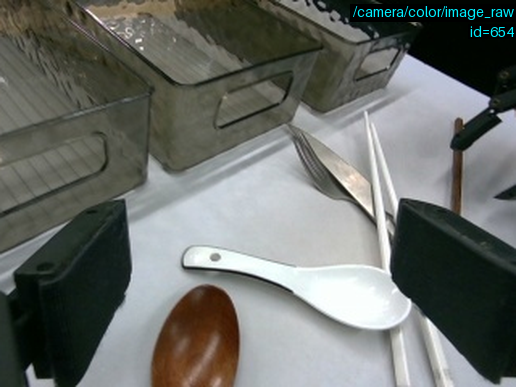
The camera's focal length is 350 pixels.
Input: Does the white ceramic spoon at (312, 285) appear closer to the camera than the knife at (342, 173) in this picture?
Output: Yes.
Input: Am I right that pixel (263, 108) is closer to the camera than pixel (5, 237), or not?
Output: No.
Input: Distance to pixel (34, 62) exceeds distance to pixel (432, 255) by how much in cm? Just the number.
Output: 22.2
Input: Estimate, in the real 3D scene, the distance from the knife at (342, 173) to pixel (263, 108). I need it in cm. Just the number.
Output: 8.5
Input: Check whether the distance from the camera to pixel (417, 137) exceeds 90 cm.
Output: No.
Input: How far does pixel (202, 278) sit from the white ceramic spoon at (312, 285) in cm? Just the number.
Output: 6.6
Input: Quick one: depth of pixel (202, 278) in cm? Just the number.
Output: 20.9
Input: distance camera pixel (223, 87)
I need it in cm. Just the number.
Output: 22.9
